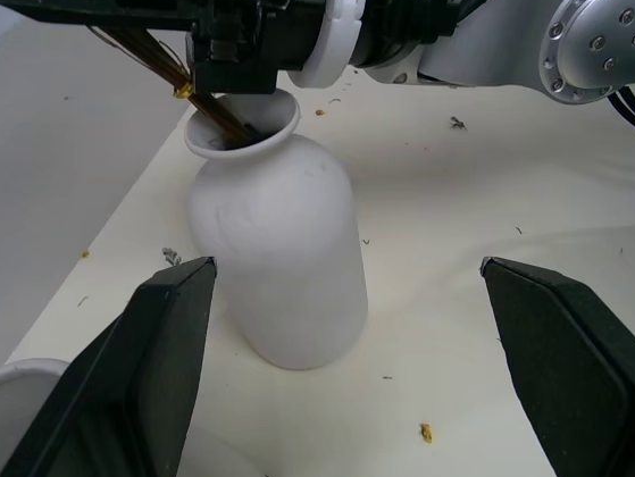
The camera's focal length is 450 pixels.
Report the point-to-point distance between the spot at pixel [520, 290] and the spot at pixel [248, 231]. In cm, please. 10.5
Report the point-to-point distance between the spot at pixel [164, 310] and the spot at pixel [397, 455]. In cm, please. 18.2
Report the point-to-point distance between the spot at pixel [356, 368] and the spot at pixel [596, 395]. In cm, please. 18.5
